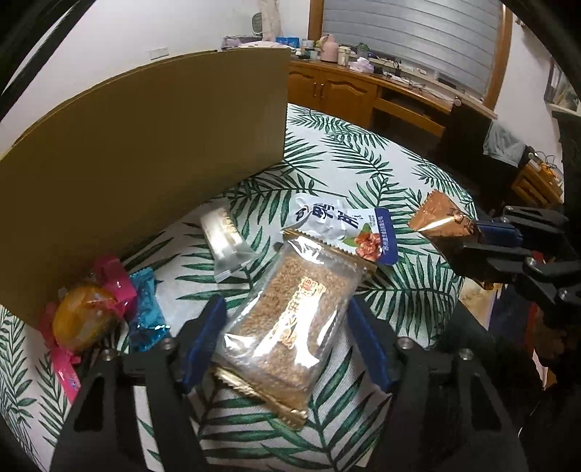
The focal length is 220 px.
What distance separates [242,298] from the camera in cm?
13.6

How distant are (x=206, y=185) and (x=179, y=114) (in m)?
0.069

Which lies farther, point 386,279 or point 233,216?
point 233,216

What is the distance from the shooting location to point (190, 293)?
134 millimetres

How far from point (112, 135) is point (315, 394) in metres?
0.184

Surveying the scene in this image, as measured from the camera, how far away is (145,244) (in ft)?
0.507

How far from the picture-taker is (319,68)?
110.5cm

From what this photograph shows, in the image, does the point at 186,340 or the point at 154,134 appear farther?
the point at 154,134

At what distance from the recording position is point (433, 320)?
5.05 inches

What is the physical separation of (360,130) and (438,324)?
0.309 m

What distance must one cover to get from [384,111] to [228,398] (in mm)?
1526

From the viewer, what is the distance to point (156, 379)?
0.052 metres

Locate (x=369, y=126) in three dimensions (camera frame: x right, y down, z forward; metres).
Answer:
(0.500, -0.706, 1.183)

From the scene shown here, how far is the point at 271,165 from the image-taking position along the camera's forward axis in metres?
0.224

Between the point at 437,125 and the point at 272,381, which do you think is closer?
the point at 272,381

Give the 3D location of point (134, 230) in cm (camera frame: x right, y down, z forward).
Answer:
(-11.7, -0.8, 14.0)

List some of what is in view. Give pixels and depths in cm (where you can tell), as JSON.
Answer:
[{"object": "small clear bar packet", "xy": [225, 236]}, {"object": "blue wrapper", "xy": [147, 309], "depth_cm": 10.8}]

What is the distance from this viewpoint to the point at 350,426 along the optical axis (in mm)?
87
